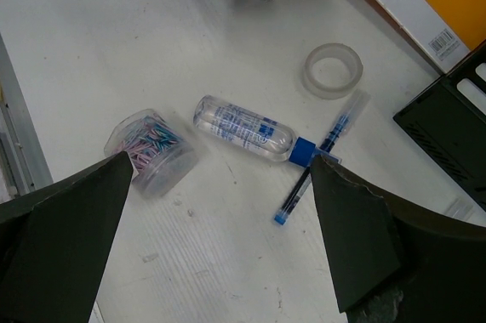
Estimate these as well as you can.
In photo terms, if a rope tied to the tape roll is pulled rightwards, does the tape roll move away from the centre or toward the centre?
away from the centre
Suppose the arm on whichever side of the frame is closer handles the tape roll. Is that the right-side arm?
yes
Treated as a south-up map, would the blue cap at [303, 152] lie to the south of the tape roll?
no
